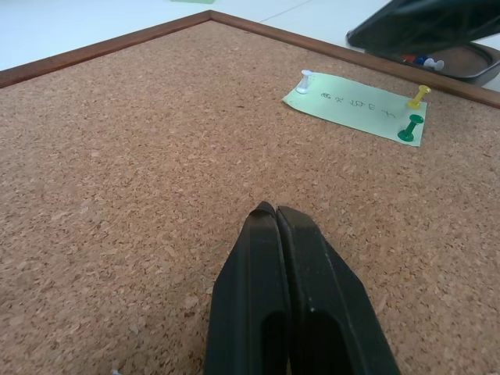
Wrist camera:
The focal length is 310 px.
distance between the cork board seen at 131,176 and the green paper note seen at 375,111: 5.3 inches
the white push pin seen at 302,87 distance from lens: 7.4 inches
